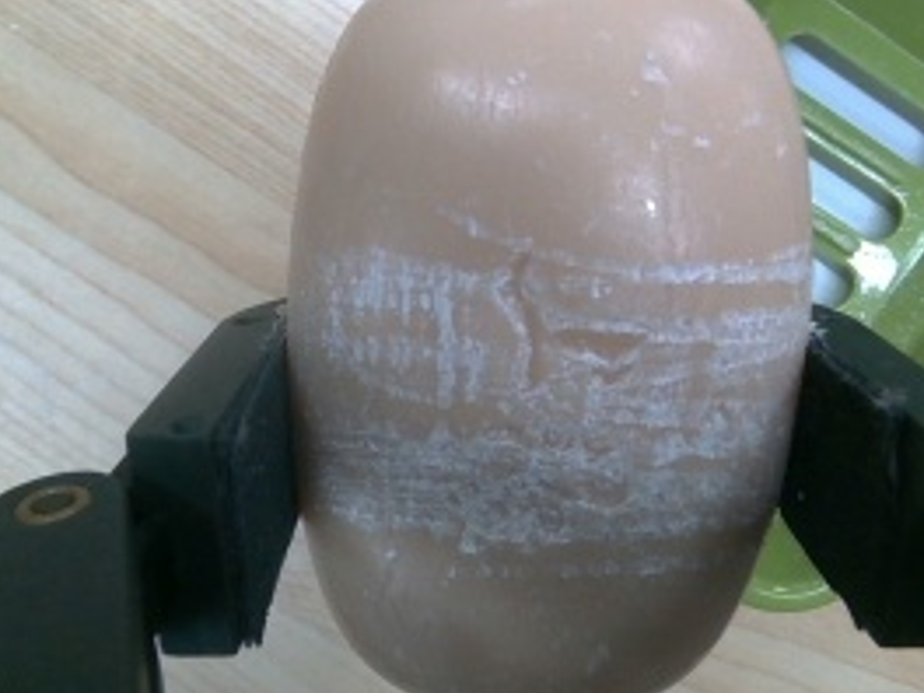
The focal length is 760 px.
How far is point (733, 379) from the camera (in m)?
0.077
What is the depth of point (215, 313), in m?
0.174
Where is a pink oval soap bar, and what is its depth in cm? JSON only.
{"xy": [547, 264], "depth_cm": 7.1}
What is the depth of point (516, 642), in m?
0.081
